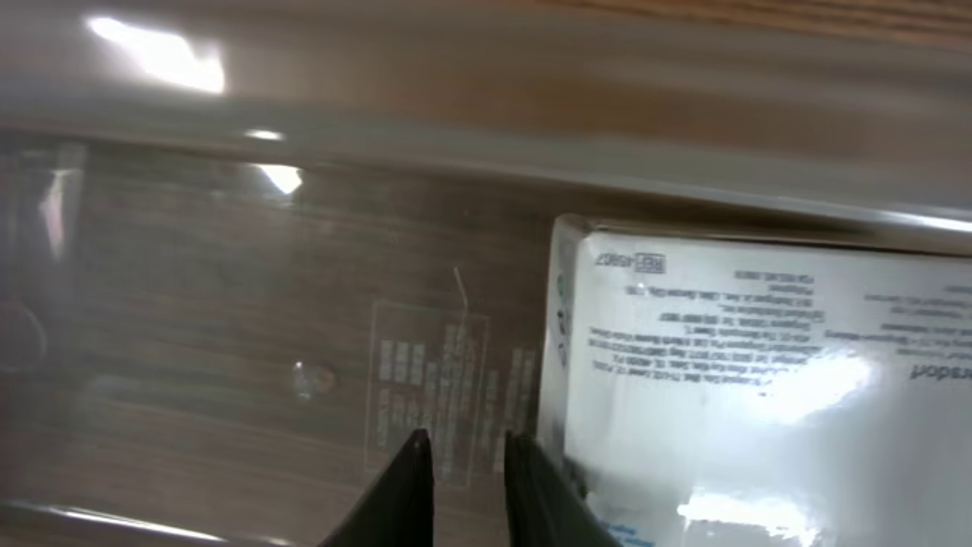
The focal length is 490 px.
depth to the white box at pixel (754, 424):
0.08 metres
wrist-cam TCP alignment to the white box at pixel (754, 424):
0.05 metres to the right; 0.01 metres up
